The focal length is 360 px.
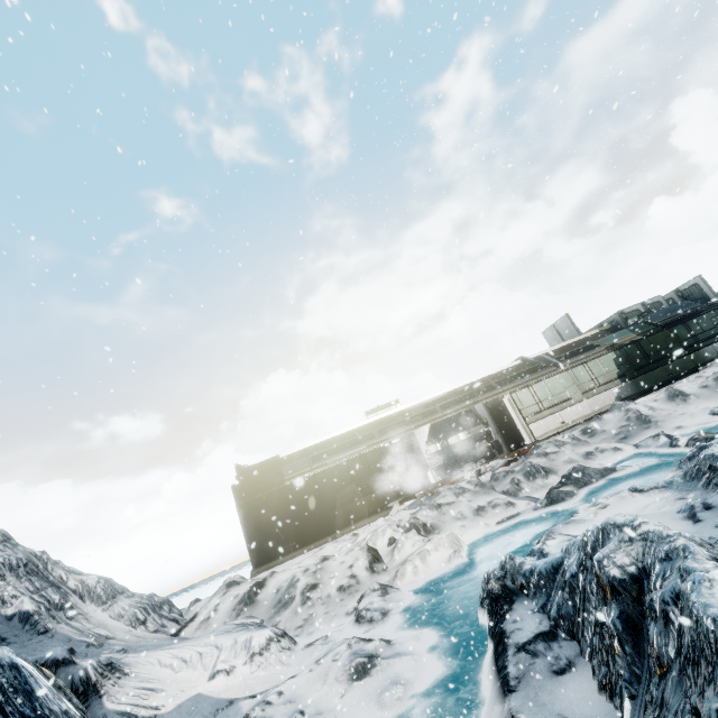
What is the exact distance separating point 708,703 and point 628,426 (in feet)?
49.5

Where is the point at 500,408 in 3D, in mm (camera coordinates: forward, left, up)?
(18484, -7307, -2570)

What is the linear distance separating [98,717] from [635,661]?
8.42m

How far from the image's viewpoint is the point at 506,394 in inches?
739

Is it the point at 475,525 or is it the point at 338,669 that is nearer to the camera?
the point at 338,669

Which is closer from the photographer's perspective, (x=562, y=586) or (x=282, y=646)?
(x=562, y=586)

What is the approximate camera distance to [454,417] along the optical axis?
1001 inches

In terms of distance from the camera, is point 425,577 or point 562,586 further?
point 425,577

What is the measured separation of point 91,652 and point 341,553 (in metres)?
6.76

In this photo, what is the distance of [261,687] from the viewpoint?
21.3 feet

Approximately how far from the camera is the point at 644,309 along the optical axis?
23484 mm

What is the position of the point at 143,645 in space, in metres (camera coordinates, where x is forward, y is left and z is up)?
(9.22, 5.55, -7.36)

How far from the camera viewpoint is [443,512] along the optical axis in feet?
39.5

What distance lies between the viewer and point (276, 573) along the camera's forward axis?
38.1 ft

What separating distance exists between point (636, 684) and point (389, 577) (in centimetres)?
712

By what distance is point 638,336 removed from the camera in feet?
68.7

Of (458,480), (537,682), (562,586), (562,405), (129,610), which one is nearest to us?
(537,682)

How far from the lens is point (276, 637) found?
778 centimetres

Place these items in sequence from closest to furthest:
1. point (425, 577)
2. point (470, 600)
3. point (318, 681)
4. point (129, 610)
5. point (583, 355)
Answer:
point (318, 681)
point (470, 600)
point (425, 577)
point (129, 610)
point (583, 355)

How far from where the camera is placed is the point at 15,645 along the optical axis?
7910 millimetres

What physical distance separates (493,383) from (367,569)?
1323 cm

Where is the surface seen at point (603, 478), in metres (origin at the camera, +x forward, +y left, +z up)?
(10.65, -7.24, -3.54)

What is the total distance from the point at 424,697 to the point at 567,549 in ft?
8.94
